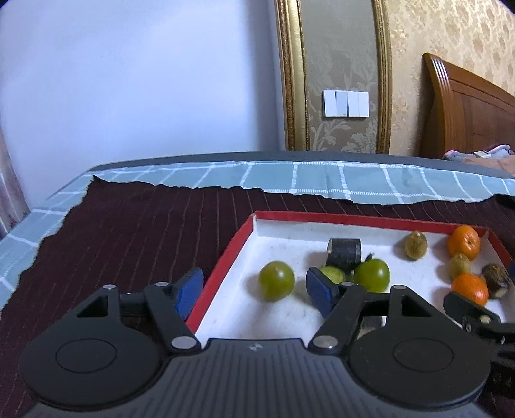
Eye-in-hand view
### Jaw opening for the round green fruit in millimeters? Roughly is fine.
The span of the round green fruit from edge to edge is 30 mm.

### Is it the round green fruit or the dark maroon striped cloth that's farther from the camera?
Seen from the camera, of the round green fruit and the dark maroon striped cloth the further one is the dark maroon striped cloth.

